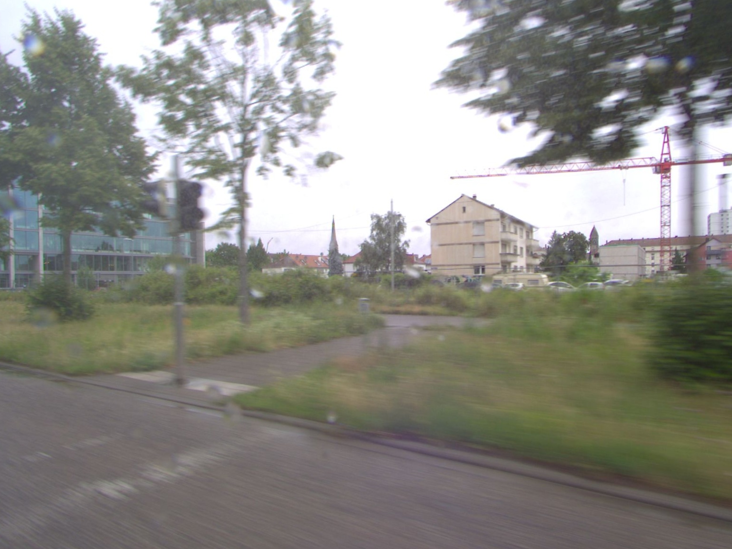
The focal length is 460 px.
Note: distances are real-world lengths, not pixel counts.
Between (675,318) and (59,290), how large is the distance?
1977 centimetres

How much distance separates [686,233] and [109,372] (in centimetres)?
972

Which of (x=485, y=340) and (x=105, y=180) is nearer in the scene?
(x=485, y=340)

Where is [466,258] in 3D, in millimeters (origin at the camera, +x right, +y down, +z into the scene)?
(13532, -2041, 61930)

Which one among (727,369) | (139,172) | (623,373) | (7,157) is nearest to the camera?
(727,369)

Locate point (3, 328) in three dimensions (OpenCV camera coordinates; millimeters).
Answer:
(-10805, 1561, 14567)

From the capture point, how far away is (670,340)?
6422 millimetres

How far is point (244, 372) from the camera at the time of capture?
8185mm

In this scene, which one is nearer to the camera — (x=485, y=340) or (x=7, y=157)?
(x=485, y=340)

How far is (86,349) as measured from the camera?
9.62 metres

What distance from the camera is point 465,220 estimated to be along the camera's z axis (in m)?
62.0

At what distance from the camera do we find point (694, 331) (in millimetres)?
5896

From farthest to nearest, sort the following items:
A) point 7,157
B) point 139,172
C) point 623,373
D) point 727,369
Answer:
point 139,172, point 7,157, point 623,373, point 727,369

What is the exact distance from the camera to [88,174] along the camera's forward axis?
623 inches

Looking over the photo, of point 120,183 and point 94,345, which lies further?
point 120,183

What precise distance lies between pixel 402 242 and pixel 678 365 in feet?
212

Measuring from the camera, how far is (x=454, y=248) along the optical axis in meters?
62.8

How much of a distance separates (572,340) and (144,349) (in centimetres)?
906

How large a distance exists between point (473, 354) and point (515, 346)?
1630 millimetres

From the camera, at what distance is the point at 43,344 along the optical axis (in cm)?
1092

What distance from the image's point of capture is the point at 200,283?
31491 mm

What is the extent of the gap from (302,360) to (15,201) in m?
93.1

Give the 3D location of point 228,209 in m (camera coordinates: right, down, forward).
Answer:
(-3.55, -1.62, 12.36)
